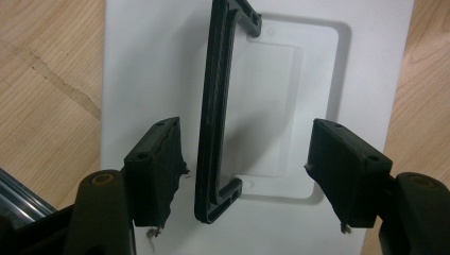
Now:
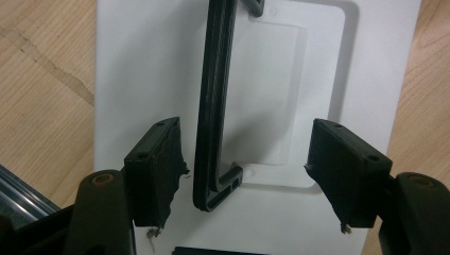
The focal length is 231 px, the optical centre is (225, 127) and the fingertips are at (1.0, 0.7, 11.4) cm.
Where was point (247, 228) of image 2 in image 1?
[247, 238]
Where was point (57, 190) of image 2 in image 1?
[64, 200]
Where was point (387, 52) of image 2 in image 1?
[379, 69]
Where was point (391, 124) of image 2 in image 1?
[384, 136]
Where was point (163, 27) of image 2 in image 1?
[167, 44]
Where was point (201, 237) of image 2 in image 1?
[200, 245]
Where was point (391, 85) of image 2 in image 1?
[383, 100]
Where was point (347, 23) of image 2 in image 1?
[340, 43]
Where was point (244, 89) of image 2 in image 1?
[244, 94]
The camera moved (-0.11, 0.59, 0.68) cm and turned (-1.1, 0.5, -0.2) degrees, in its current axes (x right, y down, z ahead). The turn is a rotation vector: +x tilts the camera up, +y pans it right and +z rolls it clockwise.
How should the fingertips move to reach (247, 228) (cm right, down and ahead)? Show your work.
Same point in image 1: (247, 238)
Lens distortion: small
With the camera's turn undone = (247, 238) rotated by (1.1, -0.5, 0.2) degrees = (244, 233)
Shift in y = 233 - 228 = 5 px, too small to triangulate
Depth by eye ≈ 14.9 cm
Right of the camera = (x - centre x) × depth / focal length = (247 - 225) × 14.9 / 231 = 1.4 cm
Down from the camera = (y - centre y) × depth / focal length = (228 - 127) × 14.9 / 231 = 6.5 cm
Offset = (right, down, depth) - fingertips = (1.4, 6.5, 14.9) - (1.0, 0.7, 11.4) = (0.4, 5.8, 3.5) cm
Between the fingers? no
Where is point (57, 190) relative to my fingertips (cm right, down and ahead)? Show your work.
Same point in image 1: (64, 200)
Lens distortion: small
With the camera's turn undone = (64, 200) rotated by (1.1, -0.5, 0.2) degrees = (62, 195)
Shift in x = 62 - 57 = 5 px, too small to triangulate
Depth by eye ≈ 16.9 cm
Right of the camera = (x - centre x) × depth / focal length = (57 - 225) × 16.9 / 231 = -12.3 cm
Down from the camera = (y - centre y) × depth / focal length = (190 - 127) × 16.9 / 231 = 4.6 cm
Offset = (right, down, depth) - fingertips = (-12.3, 4.6, 16.9) - (1.0, 0.7, 11.4) = (-13.3, 3.9, 5.5) cm
Between the fingers? no
